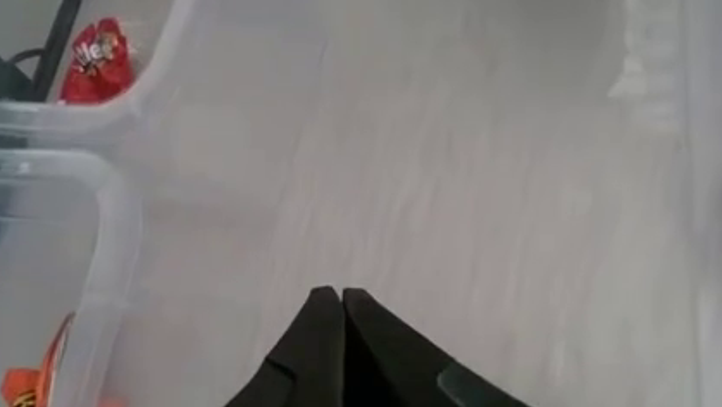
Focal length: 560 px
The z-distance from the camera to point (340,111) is 34.9 centimetres.
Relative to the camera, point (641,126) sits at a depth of 29.7 centimetres.
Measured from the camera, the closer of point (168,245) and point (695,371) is point (695,371).
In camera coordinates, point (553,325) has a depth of 27.2 centimetres.
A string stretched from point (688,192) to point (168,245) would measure 28.4 centimetres.
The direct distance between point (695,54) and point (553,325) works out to 15.5 centimetres.
